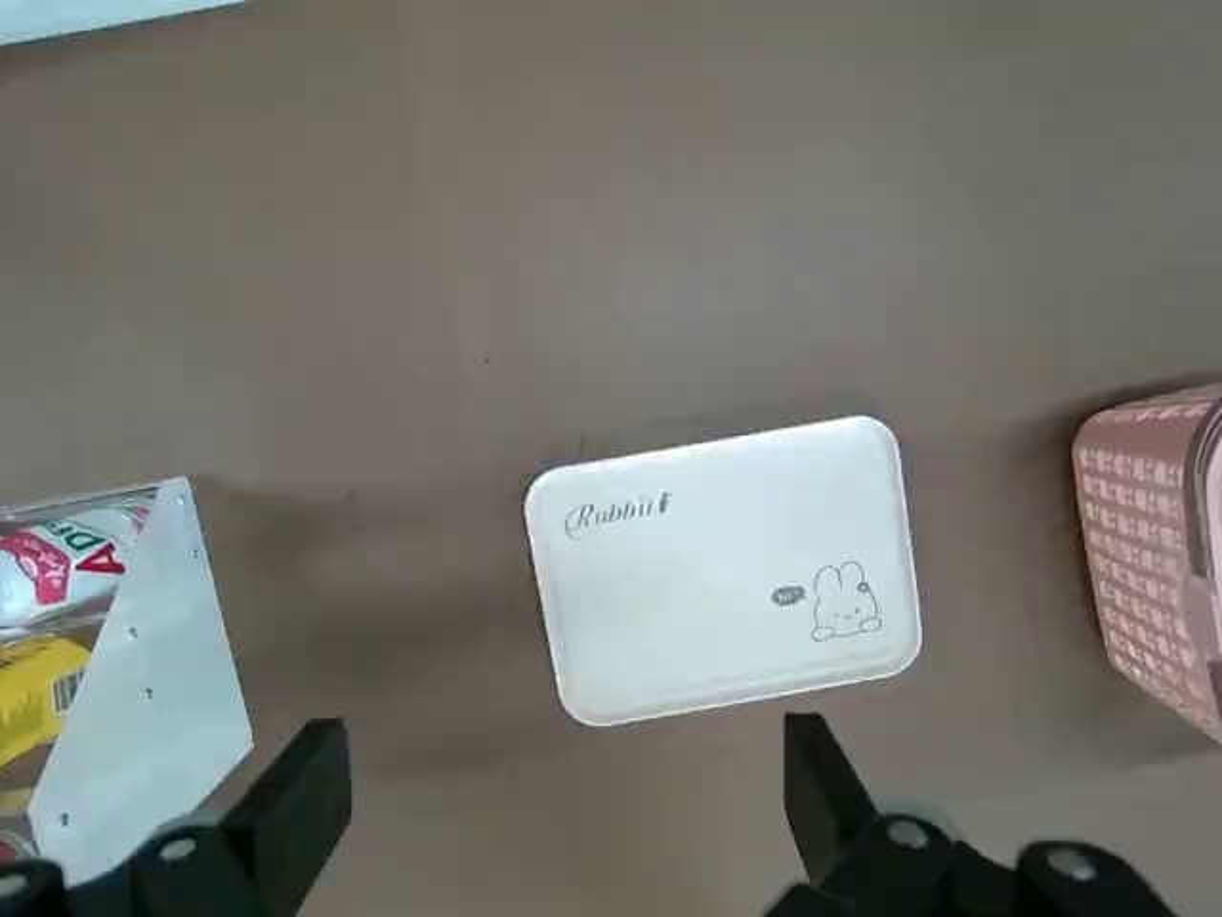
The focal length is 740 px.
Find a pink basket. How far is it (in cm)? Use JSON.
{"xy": [1154, 543], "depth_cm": 50.4}
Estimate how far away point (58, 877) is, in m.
0.106
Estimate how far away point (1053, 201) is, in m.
0.584
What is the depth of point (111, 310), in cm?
58.2
